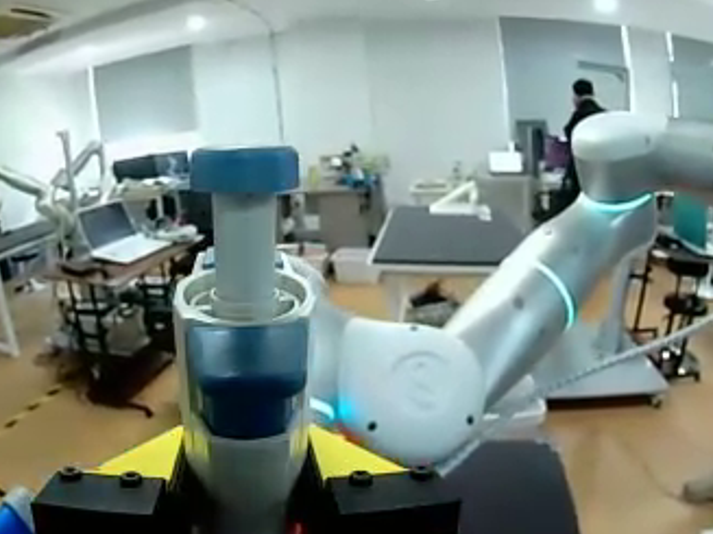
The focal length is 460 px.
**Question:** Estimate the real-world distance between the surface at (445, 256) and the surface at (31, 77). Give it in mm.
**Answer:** Roughly 5563 millimeters

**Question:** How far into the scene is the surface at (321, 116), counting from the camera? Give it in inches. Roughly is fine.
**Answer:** Roughly 200 inches

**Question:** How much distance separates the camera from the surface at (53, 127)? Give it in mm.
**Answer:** Roughly 4867 millimeters

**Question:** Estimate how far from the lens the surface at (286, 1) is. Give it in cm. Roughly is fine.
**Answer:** Roughly 386 centimeters

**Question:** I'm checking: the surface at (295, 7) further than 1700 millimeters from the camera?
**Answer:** Yes

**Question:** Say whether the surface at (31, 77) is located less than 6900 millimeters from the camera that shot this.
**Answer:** Yes

